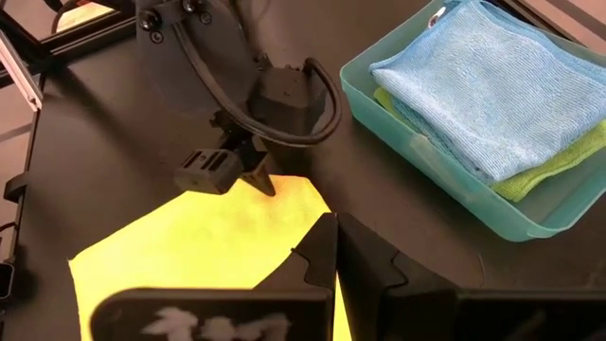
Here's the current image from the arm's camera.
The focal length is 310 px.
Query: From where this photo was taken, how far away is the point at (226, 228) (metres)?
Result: roughly 0.345 metres
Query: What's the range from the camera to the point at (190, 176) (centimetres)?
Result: roughly 24.5 centimetres
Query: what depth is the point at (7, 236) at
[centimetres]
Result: roughly 40.2 centimetres
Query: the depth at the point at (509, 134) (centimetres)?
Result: roughly 29.2 centimetres
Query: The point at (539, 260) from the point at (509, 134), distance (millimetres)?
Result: roughly 119 millimetres
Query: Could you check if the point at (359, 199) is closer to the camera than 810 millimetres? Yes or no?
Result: yes
